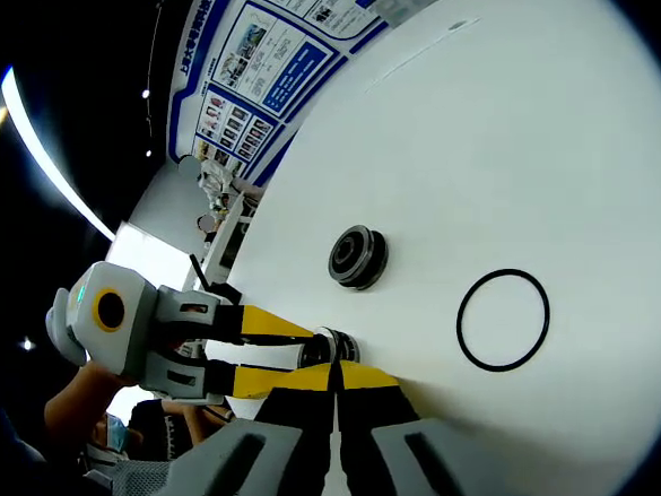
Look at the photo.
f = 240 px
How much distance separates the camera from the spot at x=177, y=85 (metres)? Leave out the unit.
2.049
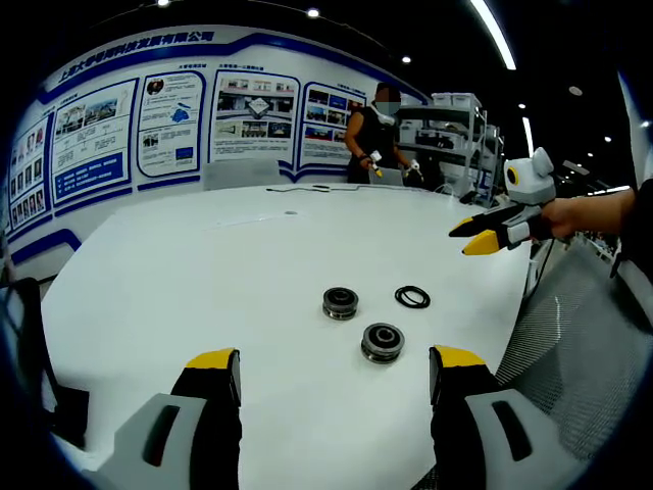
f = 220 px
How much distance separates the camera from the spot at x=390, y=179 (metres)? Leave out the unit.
1.704
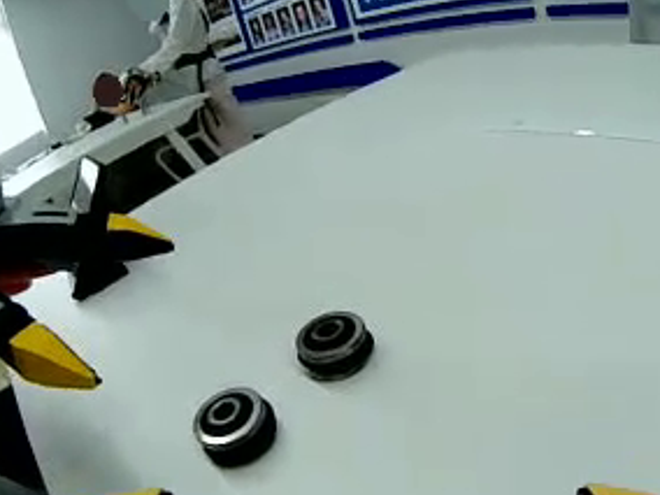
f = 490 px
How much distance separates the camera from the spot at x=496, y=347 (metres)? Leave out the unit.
0.253
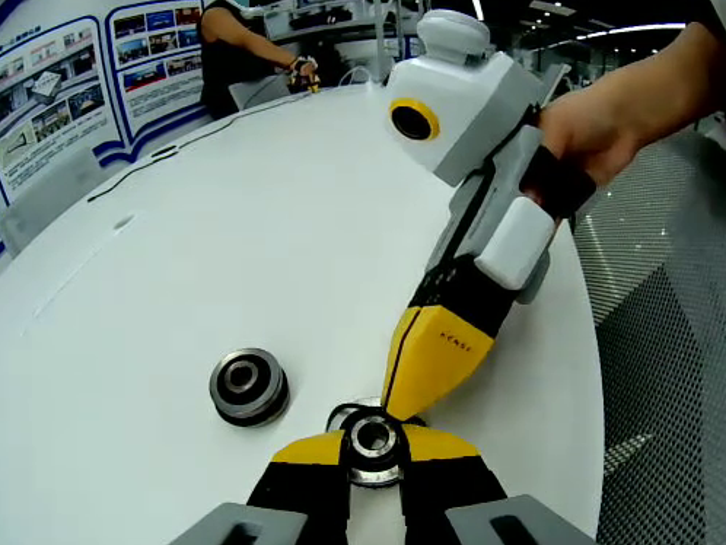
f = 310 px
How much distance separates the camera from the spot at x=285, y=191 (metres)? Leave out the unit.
0.366
